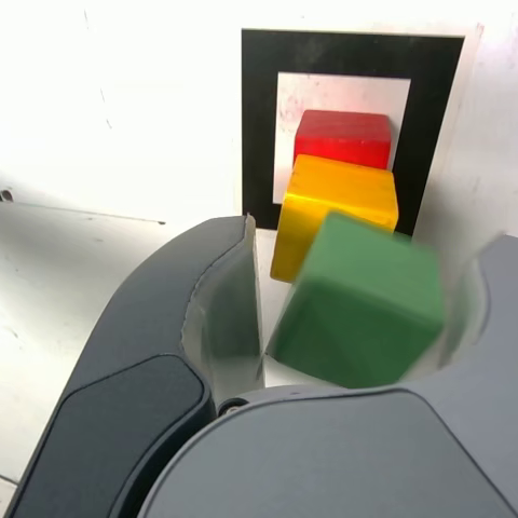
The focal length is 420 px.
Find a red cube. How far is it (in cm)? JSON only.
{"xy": [343, 141], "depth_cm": 17.4}
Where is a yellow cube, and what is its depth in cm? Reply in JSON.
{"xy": [330, 208], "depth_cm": 14.8}
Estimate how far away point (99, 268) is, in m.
0.302
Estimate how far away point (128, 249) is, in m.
0.286
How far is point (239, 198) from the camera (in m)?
0.246
